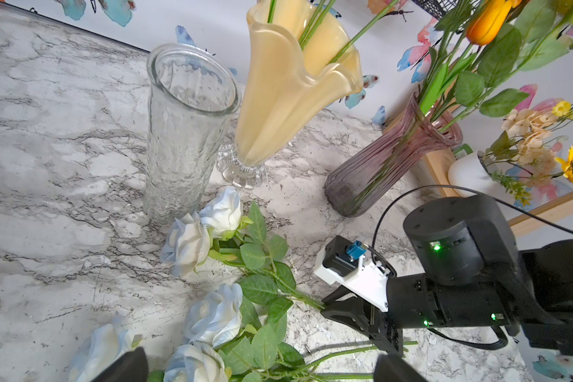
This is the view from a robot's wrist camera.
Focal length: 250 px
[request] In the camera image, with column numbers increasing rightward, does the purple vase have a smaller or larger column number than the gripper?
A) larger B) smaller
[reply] A
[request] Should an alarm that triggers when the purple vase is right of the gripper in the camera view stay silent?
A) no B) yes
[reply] A
